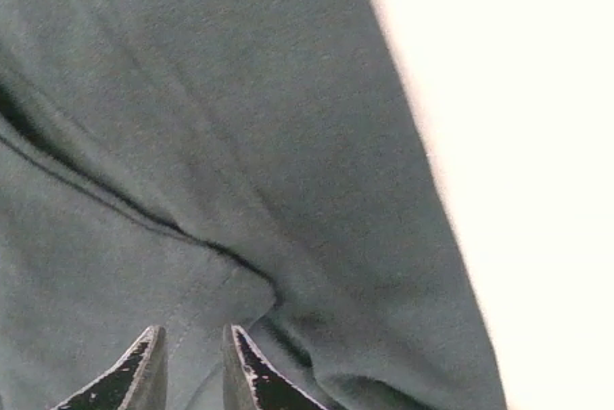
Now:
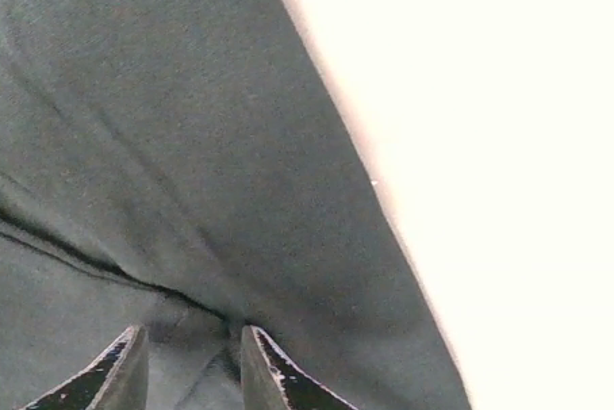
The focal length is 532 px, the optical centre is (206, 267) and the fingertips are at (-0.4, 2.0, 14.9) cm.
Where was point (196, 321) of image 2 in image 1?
[243, 281]
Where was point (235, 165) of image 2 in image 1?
[300, 126]
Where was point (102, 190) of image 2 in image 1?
[169, 144]
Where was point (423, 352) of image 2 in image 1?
[460, 321]
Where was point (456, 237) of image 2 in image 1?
[501, 209]
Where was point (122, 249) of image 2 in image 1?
[182, 204]
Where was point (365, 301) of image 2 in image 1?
[408, 267]
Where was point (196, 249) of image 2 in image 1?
[253, 208]
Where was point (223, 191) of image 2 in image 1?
[285, 151]
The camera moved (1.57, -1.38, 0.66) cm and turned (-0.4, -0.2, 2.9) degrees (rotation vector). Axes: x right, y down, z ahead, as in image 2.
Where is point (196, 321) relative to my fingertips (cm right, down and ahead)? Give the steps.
Match in image 1: (243, 281)
Lens distortion: small
With the camera's turn undone = (243, 281) rotated by (0.4, 0.2, -2.9) degrees = (245, 275)
Shift in x = 245 - 196 = 49 px
Pixels from centre = 245 - 206 = 39 px
Depth = (focal length · move right - pixels from centre · move ahead) / shift = (532 · 1.57 - 39 · 0.66) / 49 = (835.24 - 25.74) / 49 = 809.5 / 49 = 16.5 cm
Right of the camera = (x - centre x) · depth / focal length = (196 - 206) · 16.5 / 532 = -0.3 cm
Down from the camera = (y - centre y) · depth / focal length = (321 - 267) · 16.5 / 532 = 1.7 cm
Offset = (right, down, depth) - fingertips = (-0.3, 1.7, 16.5) - (-0.4, 2.0, 14.9) = (0.1, -0.3, 1.6) cm
Between the fingers? maybe
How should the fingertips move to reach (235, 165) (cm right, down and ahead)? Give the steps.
Match in image 1: (300, 126)
Lens distortion: small
With the camera's turn undone = (300, 126) rotated by (0.4, 0.2, -2.9) degrees = (295, 117)
Shift in x = 295 - 235 = 60 px
Pixels from centre = 295 - 206 = 89 px
Depth = (focal length · move right - pixels from centre · move ahead) / shift = (532 · 1.57 - 89 · 0.66) / 60 = (835.24 - 58.74) / 60 = 776.5 / 60 = 12.9 cm
Right of the camera = (x - centre x) · depth / focal length = (235 - 206) · 12.9 / 532 = 0.7 cm
Down from the camera = (y - centre y) · depth / focal length = (165 - 267) · 12.9 / 532 = -2.5 cm
Offset = (right, down, depth) - fingertips = (0.7, -2.5, 12.9) - (-0.4, 2.0, 14.9) = (1.1, -4.5, -2.0) cm
Between the fingers? no
